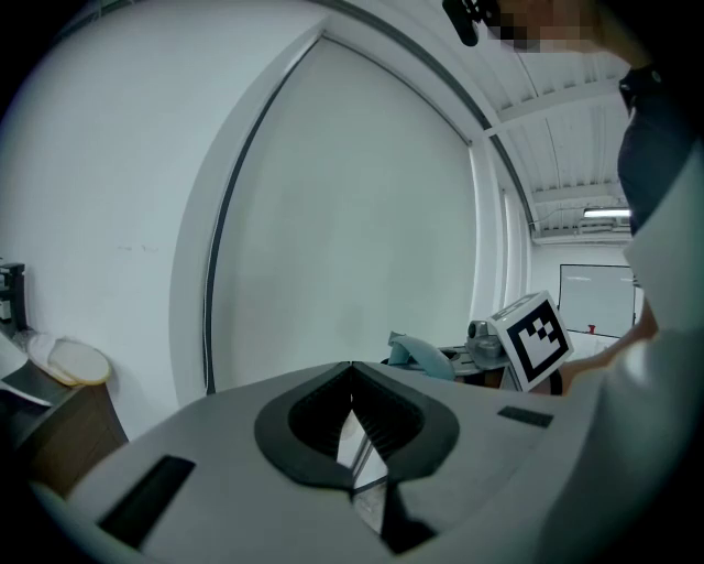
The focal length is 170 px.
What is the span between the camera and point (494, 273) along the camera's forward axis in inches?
39.77

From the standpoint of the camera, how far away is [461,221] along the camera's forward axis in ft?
3.31

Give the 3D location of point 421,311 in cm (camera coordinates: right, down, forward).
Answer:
(37.9, 15.8, 84.2)

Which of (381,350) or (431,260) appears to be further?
(431,260)

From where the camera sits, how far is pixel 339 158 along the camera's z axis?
581 millimetres

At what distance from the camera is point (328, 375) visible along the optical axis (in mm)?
85

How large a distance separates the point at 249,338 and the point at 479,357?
1.960 ft

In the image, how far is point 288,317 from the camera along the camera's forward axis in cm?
54.3

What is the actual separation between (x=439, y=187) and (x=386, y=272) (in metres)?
0.70

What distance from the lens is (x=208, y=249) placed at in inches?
15.92

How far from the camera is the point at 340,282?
619 mm

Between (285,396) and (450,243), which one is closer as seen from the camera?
(285,396)

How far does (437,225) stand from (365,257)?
0.54 metres

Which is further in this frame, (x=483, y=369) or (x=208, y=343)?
(x=208, y=343)

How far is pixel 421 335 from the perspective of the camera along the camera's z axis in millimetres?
860

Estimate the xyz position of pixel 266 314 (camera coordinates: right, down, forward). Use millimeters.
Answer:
(-279, 109, 510)

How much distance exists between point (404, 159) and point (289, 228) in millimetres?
714

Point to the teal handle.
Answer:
(422,355)
